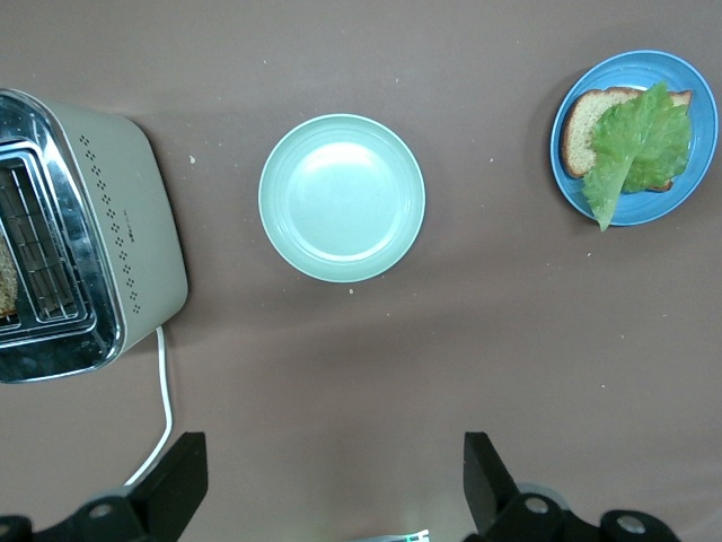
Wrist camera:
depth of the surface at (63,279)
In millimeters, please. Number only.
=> 388
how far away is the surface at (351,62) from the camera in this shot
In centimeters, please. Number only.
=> 50.7
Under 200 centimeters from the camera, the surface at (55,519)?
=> yes
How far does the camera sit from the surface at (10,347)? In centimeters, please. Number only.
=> 38.6
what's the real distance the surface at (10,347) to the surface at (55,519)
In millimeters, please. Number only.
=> 414
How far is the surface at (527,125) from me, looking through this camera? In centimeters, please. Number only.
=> 52.8
